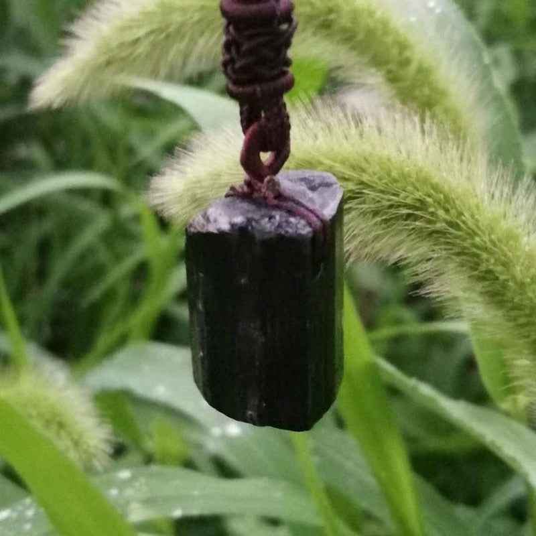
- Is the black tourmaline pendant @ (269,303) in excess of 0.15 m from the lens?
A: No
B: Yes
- A
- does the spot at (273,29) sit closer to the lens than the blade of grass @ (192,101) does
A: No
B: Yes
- B
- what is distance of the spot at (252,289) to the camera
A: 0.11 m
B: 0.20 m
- A
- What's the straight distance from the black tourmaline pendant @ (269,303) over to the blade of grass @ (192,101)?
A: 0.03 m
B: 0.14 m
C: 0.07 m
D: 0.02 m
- C
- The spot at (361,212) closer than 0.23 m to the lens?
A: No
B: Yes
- B
